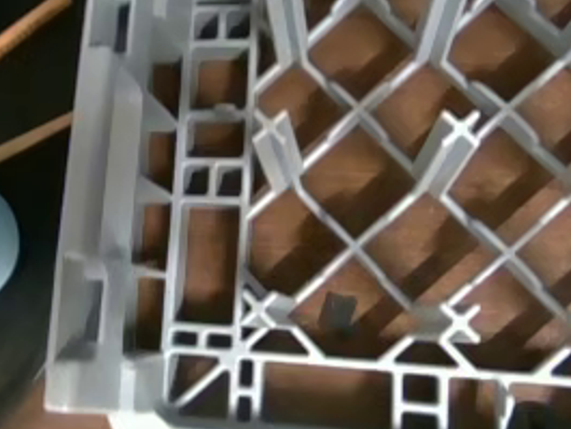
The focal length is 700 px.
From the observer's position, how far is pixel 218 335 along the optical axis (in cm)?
28.1

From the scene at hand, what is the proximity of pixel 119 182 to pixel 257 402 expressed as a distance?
10.1 centimetres

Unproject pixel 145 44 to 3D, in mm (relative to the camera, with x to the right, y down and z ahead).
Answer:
(-50, -61, 244)

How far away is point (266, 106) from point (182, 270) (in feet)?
0.257

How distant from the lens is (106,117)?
0.695 ft

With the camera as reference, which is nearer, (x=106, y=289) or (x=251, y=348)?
(x=106, y=289)

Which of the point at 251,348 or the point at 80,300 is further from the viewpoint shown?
the point at 251,348

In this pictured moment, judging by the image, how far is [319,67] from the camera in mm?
304

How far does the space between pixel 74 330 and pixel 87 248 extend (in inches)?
0.98

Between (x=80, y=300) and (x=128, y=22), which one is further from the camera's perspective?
(x=128, y=22)

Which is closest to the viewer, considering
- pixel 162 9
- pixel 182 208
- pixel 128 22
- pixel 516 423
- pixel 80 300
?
pixel 516 423

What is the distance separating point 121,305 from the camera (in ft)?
0.762

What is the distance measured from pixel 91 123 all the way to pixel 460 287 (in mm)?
148

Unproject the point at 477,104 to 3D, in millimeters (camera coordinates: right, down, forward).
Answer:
(74, -44, 291)

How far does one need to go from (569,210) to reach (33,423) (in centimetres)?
23.5

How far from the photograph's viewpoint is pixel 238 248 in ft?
0.962

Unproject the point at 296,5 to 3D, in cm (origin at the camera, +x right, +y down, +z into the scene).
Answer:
(0.3, -7.1, 23.9)

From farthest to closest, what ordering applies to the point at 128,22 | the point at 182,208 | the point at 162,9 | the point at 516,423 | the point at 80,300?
1. the point at 182,208
2. the point at 162,9
3. the point at 128,22
4. the point at 80,300
5. the point at 516,423

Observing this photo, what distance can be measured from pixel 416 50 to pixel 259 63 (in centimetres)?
6.4

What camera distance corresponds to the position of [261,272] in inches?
11.53

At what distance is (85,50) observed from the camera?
0.209m

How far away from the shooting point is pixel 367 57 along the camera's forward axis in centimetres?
30.3

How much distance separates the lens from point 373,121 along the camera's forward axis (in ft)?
0.934
